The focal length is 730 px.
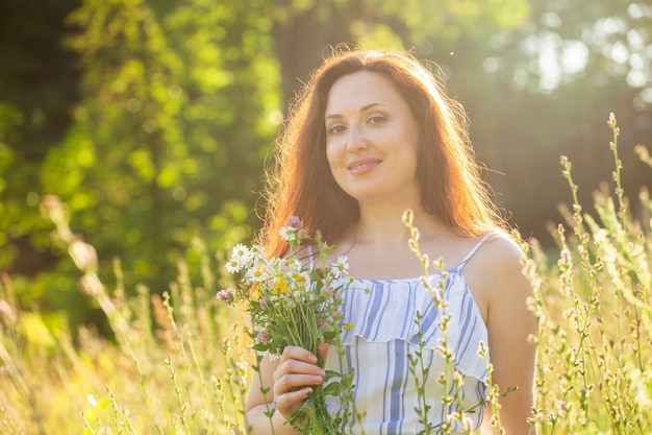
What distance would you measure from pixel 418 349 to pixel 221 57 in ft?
36.2

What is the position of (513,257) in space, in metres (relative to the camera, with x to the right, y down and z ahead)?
(0.58, 0.12, 2.27)

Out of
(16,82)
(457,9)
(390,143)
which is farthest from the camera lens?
(16,82)

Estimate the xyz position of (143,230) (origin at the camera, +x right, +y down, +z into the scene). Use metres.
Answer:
(-3.02, 0.21, 12.12)

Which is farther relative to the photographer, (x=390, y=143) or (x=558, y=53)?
(x=558, y=53)

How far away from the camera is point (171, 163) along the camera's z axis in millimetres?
13234

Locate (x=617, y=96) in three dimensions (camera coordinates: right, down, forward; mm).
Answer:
(7636, -3169, 19219)

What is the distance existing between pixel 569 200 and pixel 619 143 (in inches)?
99.8

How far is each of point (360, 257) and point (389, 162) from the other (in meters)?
0.34

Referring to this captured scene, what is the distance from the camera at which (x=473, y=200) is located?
102 inches

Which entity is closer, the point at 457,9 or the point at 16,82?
the point at 457,9

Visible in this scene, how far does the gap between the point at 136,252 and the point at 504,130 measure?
11994 millimetres

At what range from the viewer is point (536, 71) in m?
21.5

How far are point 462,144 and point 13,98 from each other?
48.1 ft

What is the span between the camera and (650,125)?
1602 cm

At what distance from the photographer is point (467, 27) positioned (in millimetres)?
10969

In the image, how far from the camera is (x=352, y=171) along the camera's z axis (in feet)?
7.94

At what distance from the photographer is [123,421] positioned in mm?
1954

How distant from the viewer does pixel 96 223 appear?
41.1ft

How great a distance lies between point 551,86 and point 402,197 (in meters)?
20.3

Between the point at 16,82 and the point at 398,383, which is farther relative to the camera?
the point at 16,82

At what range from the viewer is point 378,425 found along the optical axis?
2096mm

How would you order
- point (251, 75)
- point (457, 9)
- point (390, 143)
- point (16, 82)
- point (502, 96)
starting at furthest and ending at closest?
point (502, 96) > point (16, 82) > point (251, 75) > point (457, 9) > point (390, 143)
